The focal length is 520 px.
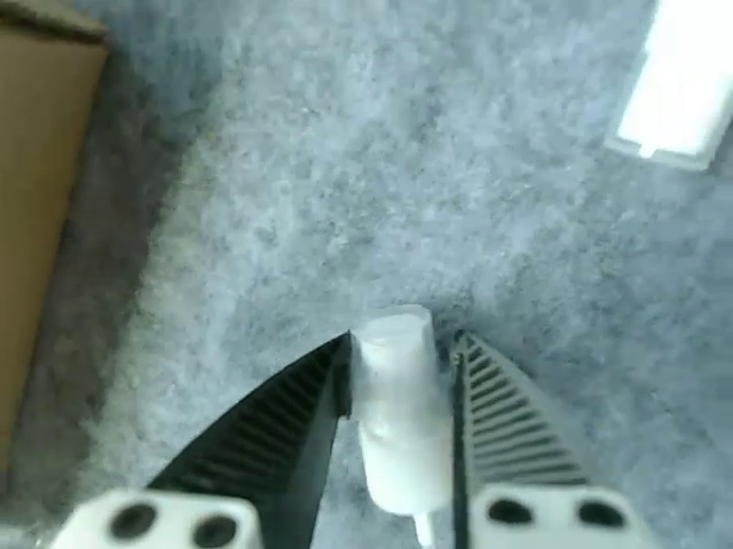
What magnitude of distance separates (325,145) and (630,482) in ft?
0.392

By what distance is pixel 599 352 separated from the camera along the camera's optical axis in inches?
5.08

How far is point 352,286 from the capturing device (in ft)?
0.432

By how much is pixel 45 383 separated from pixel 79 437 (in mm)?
20

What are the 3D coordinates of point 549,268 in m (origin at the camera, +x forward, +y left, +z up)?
(0.123, -0.044, 0.002)

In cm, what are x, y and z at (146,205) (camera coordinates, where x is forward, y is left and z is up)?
(13.2, 5.6, 1.8)

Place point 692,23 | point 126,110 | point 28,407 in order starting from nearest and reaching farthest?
point 692,23 < point 126,110 < point 28,407

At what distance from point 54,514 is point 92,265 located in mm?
94

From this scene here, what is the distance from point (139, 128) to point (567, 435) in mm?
116

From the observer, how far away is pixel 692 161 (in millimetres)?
112

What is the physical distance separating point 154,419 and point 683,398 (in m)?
0.145

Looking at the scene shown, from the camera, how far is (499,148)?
0.381 feet

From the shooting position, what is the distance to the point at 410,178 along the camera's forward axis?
121 millimetres

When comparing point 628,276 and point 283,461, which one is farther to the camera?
point 628,276

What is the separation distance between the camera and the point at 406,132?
0.386 ft

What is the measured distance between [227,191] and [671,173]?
0.334 ft

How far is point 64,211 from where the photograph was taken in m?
0.138

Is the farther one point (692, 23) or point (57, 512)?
point (57, 512)

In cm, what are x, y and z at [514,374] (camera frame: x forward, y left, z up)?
(11.2, -3.2, -2.1)

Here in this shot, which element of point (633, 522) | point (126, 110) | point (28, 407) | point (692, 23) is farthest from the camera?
point (28, 407)

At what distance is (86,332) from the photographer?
14.7cm

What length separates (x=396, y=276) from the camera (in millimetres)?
129

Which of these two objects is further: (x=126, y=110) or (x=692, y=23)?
(x=126, y=110)
